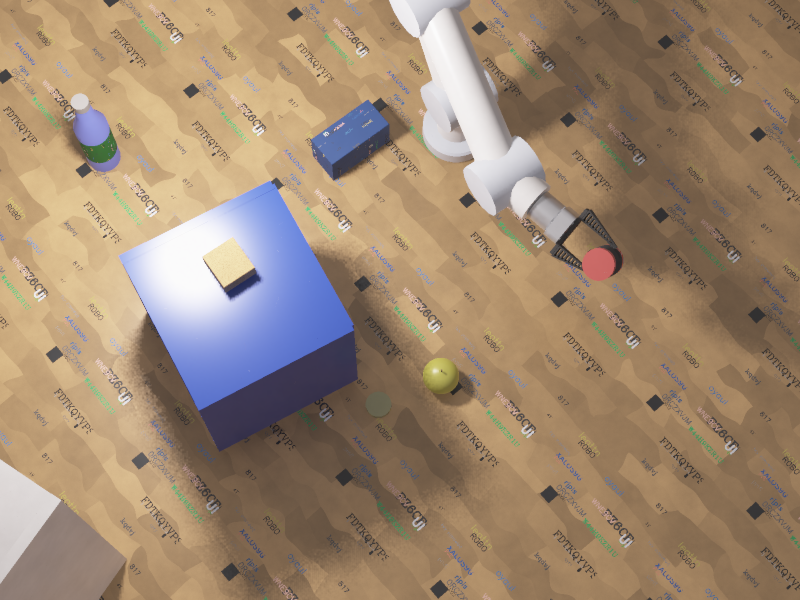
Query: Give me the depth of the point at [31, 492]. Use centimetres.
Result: 202cm
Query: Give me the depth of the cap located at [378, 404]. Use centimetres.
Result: 260cm
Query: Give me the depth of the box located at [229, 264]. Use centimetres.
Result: 235cm
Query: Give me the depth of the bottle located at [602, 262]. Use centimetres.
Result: 238cm
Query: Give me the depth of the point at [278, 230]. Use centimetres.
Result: 239cm
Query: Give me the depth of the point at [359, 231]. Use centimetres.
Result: 271cm
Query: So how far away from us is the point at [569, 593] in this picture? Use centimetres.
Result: 251cm
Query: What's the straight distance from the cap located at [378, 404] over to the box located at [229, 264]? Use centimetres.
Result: 41cm
